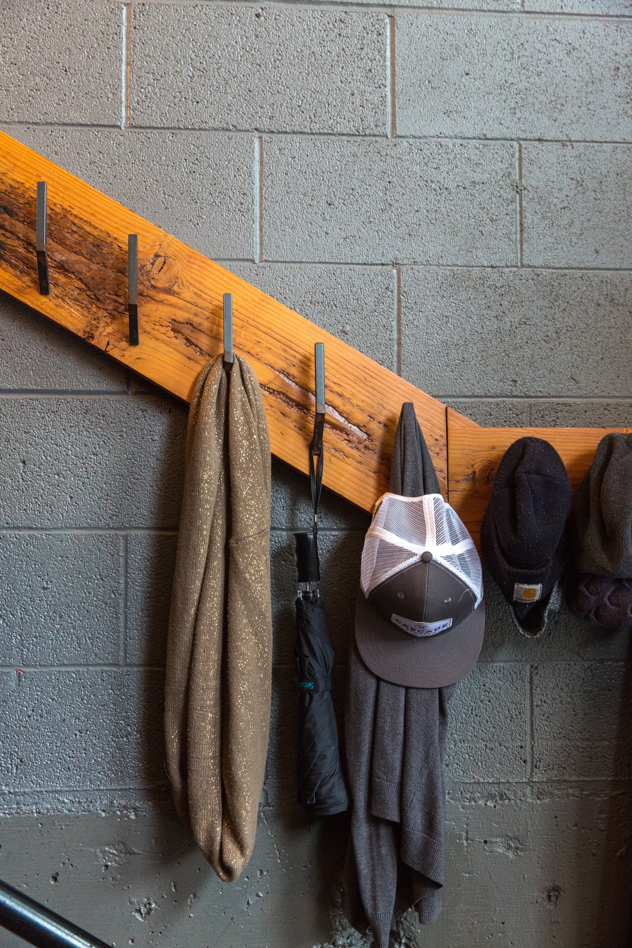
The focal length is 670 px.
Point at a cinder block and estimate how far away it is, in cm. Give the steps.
Location: (388, 202)
Edge pixels: (263, 198), (514, 204)
Apparent span = √((514 - 263)² + (204 - 198)²) = 251 px
True span ≈ 40.5 cm
Depth = focal length · true span / apparent span = 670 · 40.5 / 251 = 108.1 cm
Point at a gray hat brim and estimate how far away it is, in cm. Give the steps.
Location: (418, 651)
Edge pixels: (356, 642), (478, 655)
Apparent span = √((478 - 356)² + (655 - 642)²) = 123 px
True span ≈ 17.9 cm
Depth = focal length · true span / apparent span = 670 · 17.9 / 123 = 97.5 cm
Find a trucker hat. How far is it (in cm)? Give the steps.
Location: (420, 593)
Edge pixels: (414, 497), (424, 686)
Apparent span = √((424 - 414)² + (686 - 497)²) = 189 px
True span ≈ 27.2 cm
Depth = focal length · true span / apparent span = 670 · 27.2 / 189 = 96.4 cm
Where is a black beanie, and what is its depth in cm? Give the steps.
Location: (526, 523)
Edge pixels: (520, 624), (533, 438)
Apparent span = √((533 - 520)² + (624 - 438)²) = 186 px
True span ≈ 27.1 cm
Depth = focal length · true span / apparent span = 670 · 27.1 / 186 = 97.6 cm
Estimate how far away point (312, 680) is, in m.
0.974
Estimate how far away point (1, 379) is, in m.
1.050
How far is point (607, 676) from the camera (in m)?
1.091
